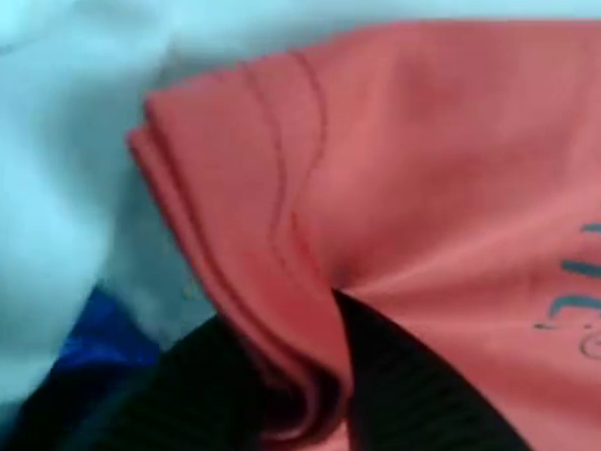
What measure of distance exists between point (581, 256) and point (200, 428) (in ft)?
0.284

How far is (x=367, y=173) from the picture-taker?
0.363 feet

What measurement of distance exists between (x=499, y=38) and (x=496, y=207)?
0.106 ft

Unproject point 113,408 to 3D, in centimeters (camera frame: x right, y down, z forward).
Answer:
(-2.8, 2.7, 9.4)

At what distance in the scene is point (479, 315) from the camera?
13.4 cm

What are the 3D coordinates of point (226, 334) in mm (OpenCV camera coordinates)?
(-13, 19, 110)

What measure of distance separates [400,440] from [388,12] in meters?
0.064

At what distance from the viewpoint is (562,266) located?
130 mm

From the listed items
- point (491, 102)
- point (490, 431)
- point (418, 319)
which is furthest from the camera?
point (418, 319)

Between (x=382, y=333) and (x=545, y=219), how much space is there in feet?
0.137

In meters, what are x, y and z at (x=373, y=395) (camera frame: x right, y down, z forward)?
(0.011, 0.026, 0.095)

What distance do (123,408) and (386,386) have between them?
1.58 inches

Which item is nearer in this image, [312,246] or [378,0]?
[378,0]

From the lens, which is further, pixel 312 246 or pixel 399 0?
pixel 312 246

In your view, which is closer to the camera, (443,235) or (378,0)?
(378,0)

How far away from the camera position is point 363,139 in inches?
4.19

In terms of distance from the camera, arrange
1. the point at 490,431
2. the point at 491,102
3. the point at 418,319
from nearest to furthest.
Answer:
the point at 490,431, the point at 491,102, the point at 418,319

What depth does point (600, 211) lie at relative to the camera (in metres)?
0.121

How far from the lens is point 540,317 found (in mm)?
137

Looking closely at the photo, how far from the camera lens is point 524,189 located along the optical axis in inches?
4.57

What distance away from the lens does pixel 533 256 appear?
0.128 metres

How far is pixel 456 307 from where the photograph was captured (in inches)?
5.22

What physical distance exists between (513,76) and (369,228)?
0.038m
